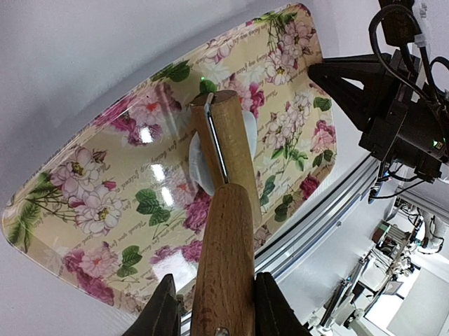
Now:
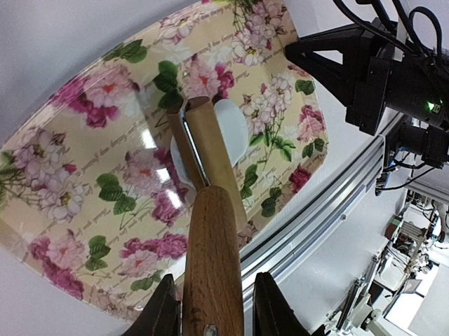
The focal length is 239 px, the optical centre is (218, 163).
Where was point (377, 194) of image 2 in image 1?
[369, 202]
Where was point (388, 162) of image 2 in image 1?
[382, 173]
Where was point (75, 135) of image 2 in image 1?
[116, 153]
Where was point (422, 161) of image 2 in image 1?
[415, 174]
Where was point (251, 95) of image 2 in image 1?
[277, 113]
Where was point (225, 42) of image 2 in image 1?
[259, 62]
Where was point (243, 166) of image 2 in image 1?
[264, 177]
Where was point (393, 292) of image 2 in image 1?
[375, 293]
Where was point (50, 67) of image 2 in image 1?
[93, 82]
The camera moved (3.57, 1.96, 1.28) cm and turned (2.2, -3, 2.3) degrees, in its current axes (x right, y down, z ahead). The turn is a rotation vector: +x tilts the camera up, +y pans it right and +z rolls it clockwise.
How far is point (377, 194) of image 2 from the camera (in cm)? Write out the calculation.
Match in image 1: (369, 202)
Lens distortion: too large to triangulate
Estimated depth ~ 45.8 cm
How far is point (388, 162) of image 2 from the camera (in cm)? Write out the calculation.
Match in image 1: (382, 173)
Lens distortion: too large to triangulate
Estimated depth ~ 42.7 cm
